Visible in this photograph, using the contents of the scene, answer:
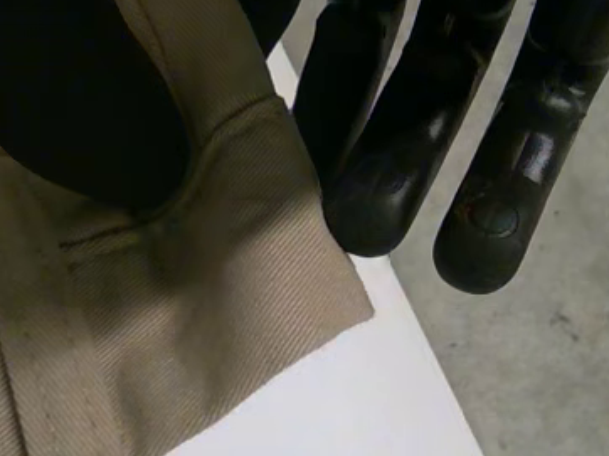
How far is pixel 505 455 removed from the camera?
0.56 m

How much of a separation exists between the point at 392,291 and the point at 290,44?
0.768 ft

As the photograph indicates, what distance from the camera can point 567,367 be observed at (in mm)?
542

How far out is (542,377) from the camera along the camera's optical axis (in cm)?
54.9

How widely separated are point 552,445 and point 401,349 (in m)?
0.17

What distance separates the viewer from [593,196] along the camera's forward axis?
20.64 inches

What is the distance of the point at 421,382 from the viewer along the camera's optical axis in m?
0.50

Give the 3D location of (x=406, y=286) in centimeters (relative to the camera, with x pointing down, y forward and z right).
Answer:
(5.2, 57.9, 8.8)

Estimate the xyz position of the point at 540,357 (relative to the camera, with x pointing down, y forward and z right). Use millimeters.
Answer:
(107, 548, 194)

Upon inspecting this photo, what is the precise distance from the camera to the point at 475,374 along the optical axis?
56.6cm

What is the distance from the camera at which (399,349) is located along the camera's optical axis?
0.49 meters

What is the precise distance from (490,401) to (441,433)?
8.8 cm

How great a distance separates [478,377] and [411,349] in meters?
0.09

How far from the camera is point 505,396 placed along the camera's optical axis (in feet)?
1.84

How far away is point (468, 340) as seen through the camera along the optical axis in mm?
566

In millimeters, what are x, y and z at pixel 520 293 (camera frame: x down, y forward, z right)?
(54, 549, 177)
